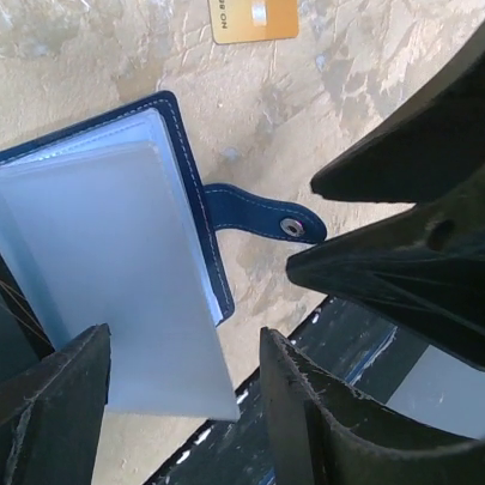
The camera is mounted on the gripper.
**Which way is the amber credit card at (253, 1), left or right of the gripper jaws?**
right

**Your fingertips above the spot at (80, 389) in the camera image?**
yes

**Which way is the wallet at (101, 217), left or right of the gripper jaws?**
left

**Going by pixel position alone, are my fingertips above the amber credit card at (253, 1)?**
no

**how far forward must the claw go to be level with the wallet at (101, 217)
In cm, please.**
1.9 centimeters

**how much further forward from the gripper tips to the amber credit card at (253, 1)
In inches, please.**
5.3 inches

